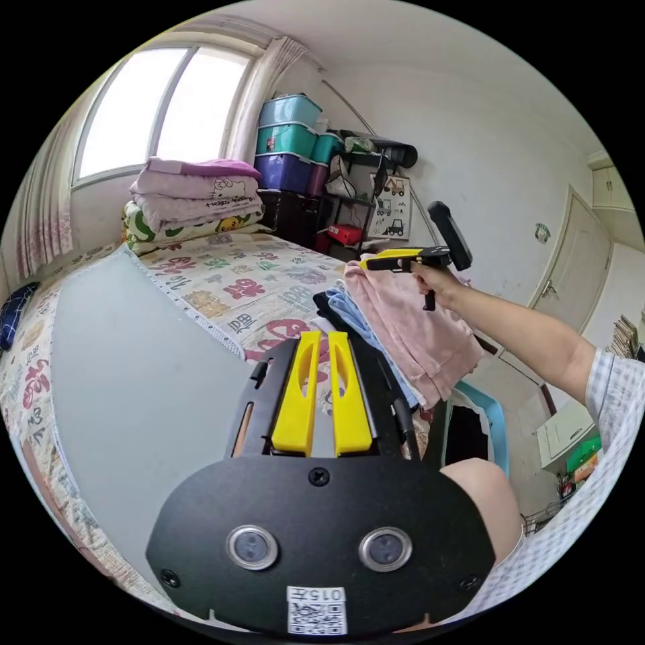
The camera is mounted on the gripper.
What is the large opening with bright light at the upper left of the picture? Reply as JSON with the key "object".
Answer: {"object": "window"}
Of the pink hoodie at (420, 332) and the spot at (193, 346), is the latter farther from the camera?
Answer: No.
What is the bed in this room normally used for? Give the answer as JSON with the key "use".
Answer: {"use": "sleeping"}
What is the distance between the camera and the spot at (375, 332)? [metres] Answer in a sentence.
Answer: I'd estimate 0.504 m.
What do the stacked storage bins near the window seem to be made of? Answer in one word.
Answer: Plastic
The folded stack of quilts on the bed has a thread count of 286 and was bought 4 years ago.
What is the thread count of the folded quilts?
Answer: A thread count of 286
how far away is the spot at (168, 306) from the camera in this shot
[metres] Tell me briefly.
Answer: About 0.497 m.
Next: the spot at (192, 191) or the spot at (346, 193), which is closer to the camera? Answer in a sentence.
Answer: The spot at (192, 191) is closer.
